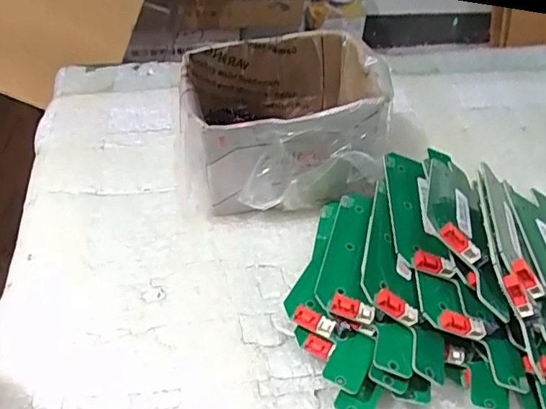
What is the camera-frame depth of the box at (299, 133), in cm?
37.4
